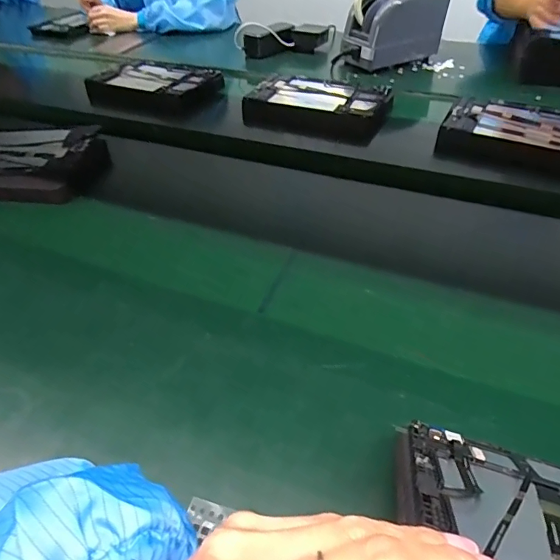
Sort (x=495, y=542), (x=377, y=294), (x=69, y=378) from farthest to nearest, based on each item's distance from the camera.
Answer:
(x=377, y=294)
(x=69, y=378)
(x=495, y=542)

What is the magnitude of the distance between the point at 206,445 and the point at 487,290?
930 mm

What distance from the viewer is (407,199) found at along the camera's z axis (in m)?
1.077

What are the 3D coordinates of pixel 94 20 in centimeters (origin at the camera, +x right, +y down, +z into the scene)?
(-48.4, -67.8, 114.0)

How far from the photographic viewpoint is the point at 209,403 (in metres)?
0.366

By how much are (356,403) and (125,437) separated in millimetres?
189

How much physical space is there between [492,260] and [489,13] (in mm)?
549

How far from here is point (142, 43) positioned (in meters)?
1.134

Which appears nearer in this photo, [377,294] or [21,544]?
[21,544]

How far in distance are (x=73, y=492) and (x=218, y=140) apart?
0.826 meters

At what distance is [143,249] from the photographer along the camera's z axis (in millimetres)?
602

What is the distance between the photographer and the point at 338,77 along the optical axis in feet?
3.197

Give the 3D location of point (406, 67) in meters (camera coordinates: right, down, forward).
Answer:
(0.267, -0.448, 0.921)

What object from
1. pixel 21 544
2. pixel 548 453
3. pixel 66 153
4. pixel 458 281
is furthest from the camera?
pixel 458 281

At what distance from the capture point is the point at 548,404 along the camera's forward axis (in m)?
0.363

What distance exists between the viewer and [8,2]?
143.4cm

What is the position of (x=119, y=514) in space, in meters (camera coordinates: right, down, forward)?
(-0.058, 0.085, 0.158)

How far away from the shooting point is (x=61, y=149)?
0.672 metres

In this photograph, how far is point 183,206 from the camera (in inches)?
36.86

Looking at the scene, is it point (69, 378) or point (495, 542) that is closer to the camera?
point (495, 542)

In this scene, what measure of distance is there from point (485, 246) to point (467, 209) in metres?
0.103

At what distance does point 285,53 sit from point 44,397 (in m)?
0.939

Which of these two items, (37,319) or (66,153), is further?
(66,153)
